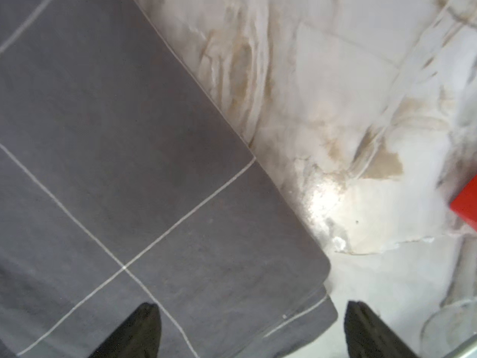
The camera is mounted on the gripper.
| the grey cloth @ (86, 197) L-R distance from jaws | 3.2 inches left |
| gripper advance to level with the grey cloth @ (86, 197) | 1.6 inches |
